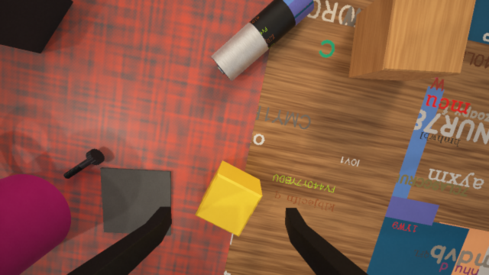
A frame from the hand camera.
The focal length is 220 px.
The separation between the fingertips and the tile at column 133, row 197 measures 8.1cm.
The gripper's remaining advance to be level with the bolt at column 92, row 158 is 1.8cm.
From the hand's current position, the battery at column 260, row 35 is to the right.
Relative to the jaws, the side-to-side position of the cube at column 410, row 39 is 9.8cm right.
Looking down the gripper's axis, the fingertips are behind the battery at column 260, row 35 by 1.3cm.
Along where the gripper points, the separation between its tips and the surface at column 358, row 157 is 2.9cm.
